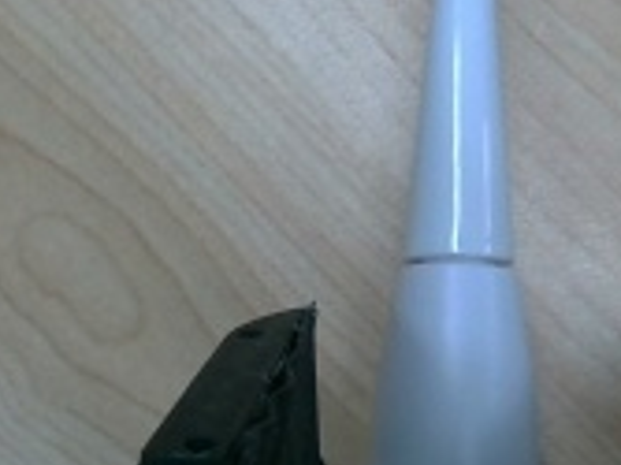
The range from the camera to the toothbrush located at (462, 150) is 10.9cm.
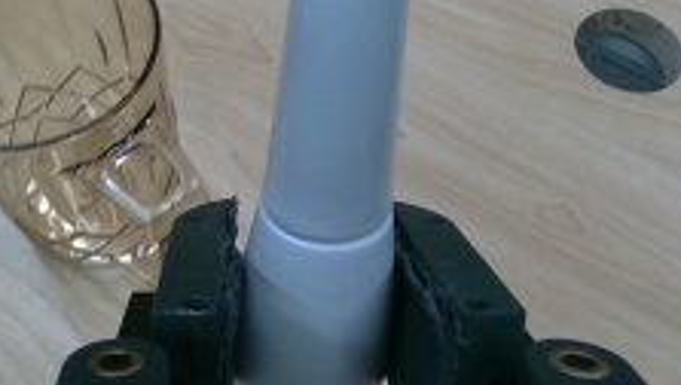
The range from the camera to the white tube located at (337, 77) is 7.7cm.
